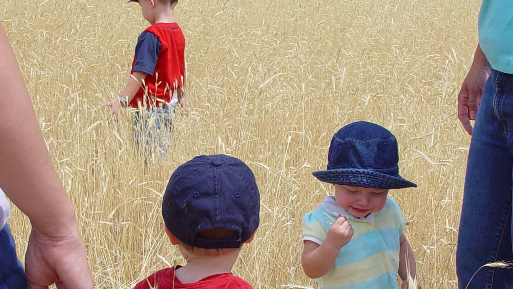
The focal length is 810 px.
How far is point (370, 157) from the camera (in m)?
1.77
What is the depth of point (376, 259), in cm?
181.0
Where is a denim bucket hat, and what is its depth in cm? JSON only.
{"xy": [364, 158], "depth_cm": 177.2}
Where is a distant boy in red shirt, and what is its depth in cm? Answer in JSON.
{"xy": [156, 67], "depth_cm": 336.6}
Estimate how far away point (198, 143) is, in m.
3.15
